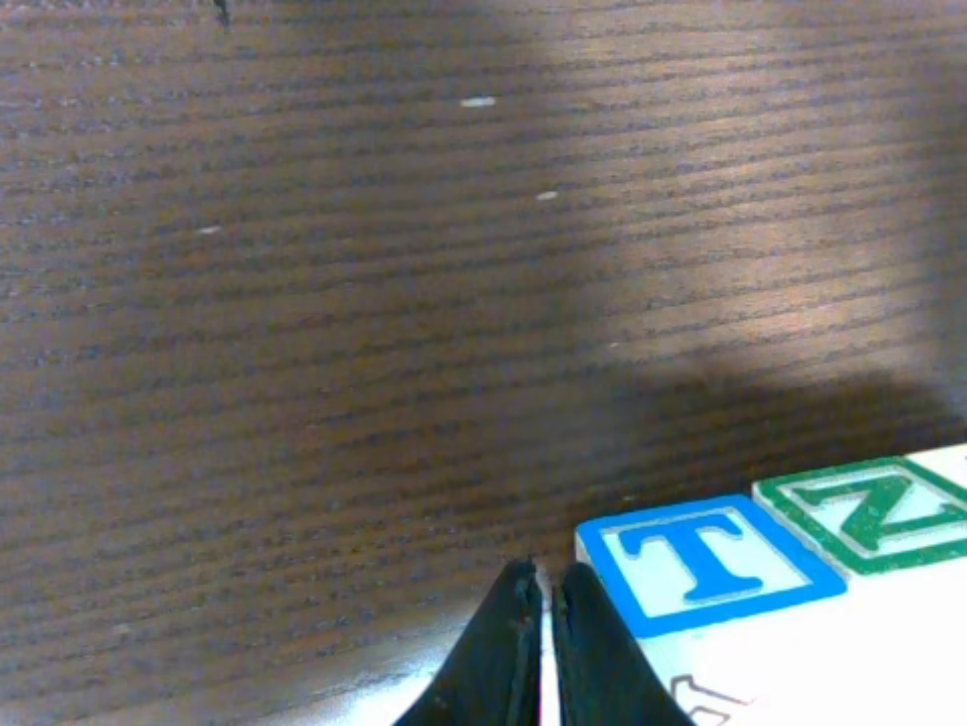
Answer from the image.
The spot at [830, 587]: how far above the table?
34 millimeters
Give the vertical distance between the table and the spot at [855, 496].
18 millimeters
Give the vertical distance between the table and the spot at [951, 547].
33 millimeters
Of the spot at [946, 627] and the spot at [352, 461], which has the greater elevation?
the spot at [946, 627]
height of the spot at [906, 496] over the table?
21 millimeters
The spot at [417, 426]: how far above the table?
0 millimeters
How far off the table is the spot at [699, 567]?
24 millimeters
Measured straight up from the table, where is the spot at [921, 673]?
36 millimeters
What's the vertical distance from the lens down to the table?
104 millimeters
